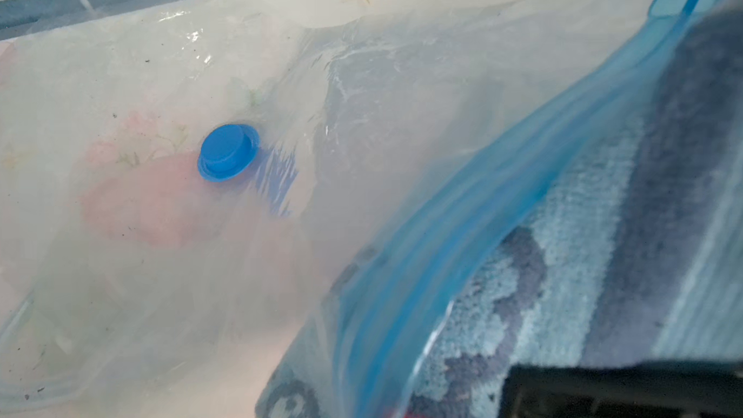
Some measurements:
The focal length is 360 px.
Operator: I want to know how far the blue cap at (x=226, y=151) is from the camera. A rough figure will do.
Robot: 28 centimeters.
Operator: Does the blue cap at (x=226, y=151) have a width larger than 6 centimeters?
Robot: No.
